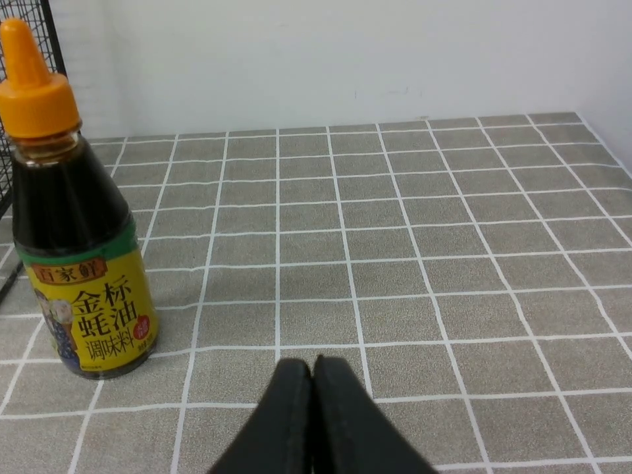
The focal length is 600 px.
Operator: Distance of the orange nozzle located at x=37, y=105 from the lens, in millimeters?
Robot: 245mm.
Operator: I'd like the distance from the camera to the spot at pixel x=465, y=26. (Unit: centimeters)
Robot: 54.1cm.
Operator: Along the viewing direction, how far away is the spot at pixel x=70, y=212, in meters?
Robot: 0.267m.
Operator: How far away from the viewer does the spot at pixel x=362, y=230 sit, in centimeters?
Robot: 43.3cm.
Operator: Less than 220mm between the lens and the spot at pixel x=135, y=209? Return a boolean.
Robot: False
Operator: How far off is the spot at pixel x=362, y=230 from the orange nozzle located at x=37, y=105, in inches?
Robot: 9.6in.
